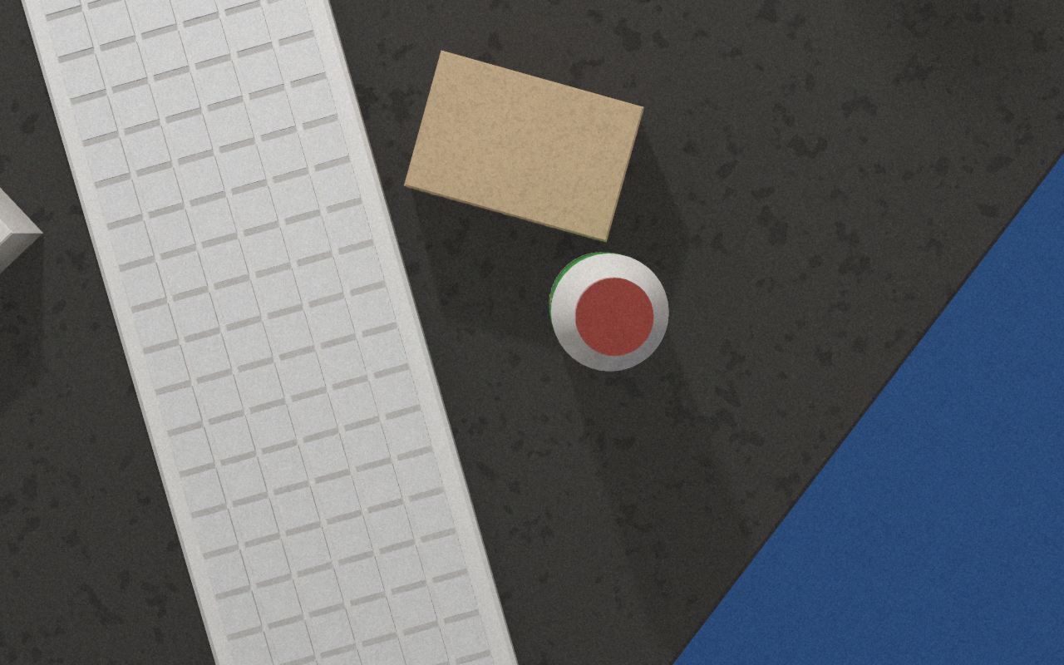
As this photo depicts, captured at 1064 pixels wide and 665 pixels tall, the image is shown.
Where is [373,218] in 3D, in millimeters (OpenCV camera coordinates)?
(-70, -51, 844)

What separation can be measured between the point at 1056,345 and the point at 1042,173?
958mm

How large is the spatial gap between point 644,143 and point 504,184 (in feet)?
0.267

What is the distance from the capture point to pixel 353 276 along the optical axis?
0.842m

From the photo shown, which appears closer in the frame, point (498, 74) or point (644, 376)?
point (498, 74)

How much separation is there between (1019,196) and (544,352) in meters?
0.225

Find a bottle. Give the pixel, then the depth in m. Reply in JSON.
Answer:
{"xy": [608, 311], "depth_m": 0.730}

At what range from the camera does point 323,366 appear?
847 millimetres

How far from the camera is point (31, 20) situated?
839 millimetres

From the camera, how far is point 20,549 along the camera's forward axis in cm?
86.5

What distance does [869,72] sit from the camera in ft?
2.806

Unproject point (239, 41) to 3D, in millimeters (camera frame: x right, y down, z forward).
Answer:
(-128, -128, 837)

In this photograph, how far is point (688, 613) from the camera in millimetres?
867

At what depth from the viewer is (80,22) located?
2.744ft

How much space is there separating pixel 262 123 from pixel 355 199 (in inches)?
2.06

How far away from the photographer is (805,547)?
70.31 inches

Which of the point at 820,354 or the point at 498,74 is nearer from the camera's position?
the point at 498,74

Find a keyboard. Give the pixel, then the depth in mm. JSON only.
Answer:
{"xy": [270, 331], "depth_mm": 846}
